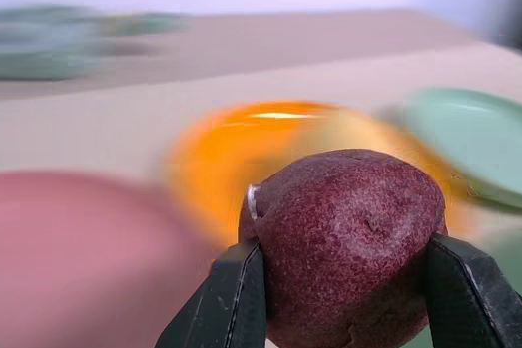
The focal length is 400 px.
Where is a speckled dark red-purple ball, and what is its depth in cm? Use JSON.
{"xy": [341, 251], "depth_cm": 8.7}
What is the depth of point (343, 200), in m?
0.091
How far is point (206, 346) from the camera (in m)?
0.063
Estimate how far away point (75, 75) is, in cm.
34.8
